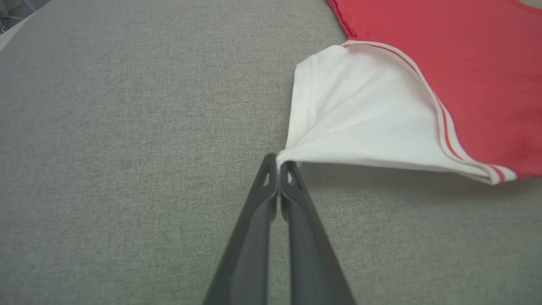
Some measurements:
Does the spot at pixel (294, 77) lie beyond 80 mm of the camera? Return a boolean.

True

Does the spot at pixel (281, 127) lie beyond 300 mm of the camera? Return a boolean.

False

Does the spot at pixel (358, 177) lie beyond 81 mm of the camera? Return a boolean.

True

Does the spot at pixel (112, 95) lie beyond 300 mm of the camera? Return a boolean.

False

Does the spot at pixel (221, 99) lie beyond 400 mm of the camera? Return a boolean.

False

